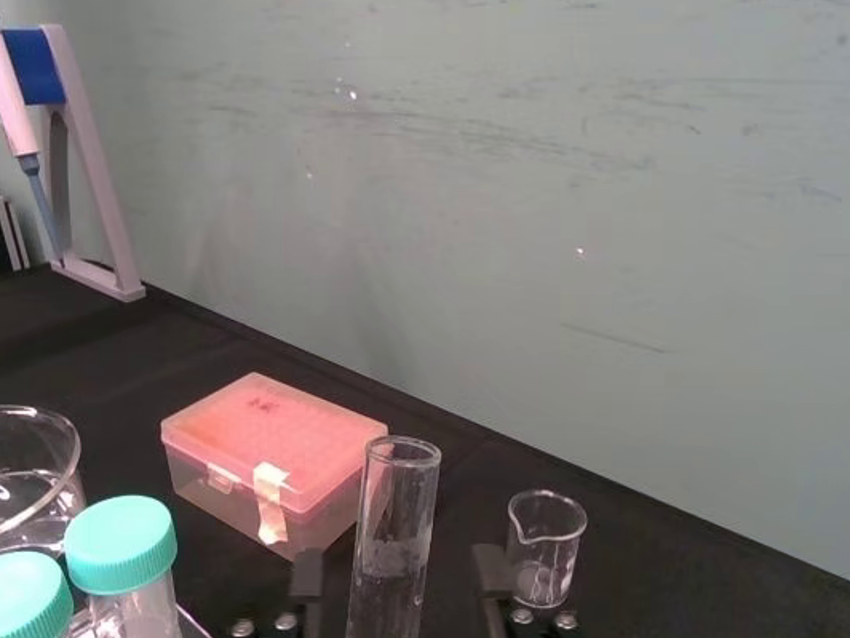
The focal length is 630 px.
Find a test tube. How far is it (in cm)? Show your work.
Pixel: (385, 637)
Opposite edges: (353, 570), (423, 578)
Size in the image = sqrt((423 - 353)**2 + (578 - 570)**2) = 70 px
Real size ~ 1.7 cm
Depth = focal length * real size / size in the image = 630 * 1.7 / 70 = 15.3 cm
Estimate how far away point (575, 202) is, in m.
0.659
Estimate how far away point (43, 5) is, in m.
1.186
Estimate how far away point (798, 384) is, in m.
0.580
